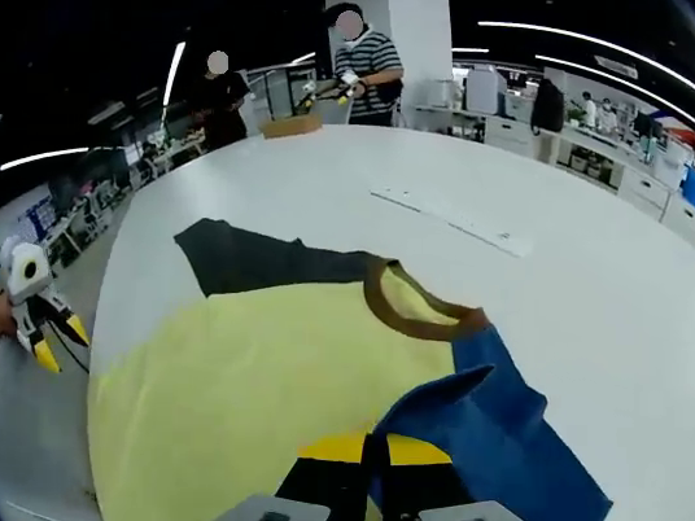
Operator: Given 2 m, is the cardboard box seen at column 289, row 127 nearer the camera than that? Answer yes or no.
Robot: Yes
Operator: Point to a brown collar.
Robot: column 411, row 316
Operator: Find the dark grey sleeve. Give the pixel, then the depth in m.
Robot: column 250, row 261, 0.362 m
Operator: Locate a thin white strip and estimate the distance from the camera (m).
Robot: column 458, row 222, 0.382 m
